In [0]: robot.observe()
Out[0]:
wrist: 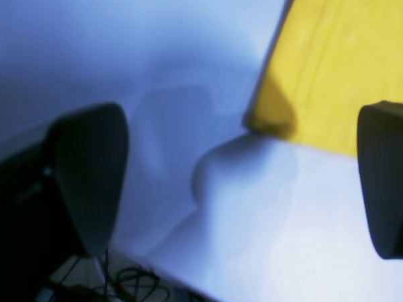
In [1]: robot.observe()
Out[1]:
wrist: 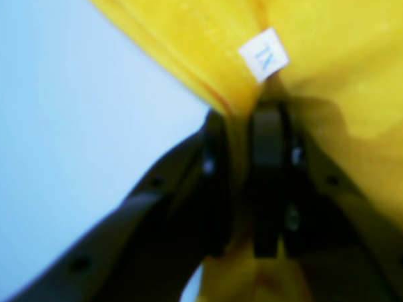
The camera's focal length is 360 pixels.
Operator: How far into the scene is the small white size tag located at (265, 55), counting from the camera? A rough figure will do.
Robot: ~11 centimeters.
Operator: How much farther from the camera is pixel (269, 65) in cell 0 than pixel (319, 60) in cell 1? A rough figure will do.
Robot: 3 centimeters.
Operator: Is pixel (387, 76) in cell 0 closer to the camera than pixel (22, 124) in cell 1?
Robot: Yes.
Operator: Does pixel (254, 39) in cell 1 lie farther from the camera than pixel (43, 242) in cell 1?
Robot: No.
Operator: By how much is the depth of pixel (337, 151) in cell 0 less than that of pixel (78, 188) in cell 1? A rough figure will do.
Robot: 4 centimeters.
